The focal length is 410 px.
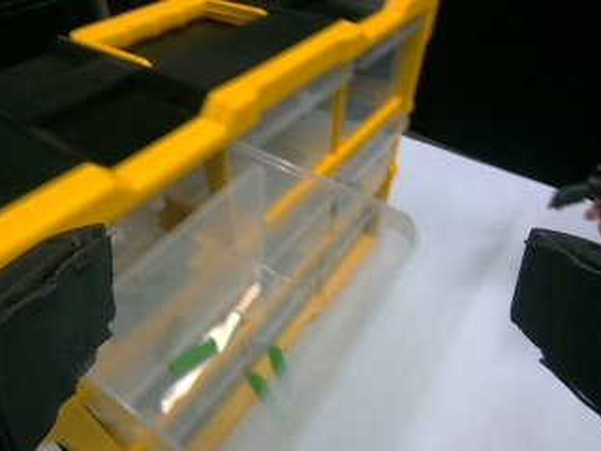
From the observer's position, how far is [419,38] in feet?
1.178

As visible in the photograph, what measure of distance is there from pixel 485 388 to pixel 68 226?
42.4cm

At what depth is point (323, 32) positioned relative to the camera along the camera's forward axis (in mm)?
251

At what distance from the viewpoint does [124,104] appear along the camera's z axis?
7.86 inches

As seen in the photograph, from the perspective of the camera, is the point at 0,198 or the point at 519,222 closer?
the point at 0,198

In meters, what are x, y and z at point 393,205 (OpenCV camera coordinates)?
(0.136, -0.029, 0.612)

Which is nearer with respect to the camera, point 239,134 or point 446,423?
point 239,134

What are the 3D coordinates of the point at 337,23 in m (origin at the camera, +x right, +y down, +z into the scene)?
(0.023, -0.129, 0.262)

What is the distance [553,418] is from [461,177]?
0.370 m

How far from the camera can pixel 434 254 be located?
0.546 metres

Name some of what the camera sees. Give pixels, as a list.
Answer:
- drawer (252,311)

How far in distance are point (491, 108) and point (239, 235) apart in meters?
1.117

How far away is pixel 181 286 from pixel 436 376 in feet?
1.120

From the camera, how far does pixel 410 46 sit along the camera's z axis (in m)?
0.364

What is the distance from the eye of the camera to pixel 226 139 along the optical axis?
189 mm

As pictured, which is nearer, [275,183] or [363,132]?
[275,183]

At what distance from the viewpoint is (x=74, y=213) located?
138 millimetres

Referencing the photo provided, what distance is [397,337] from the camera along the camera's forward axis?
459mm
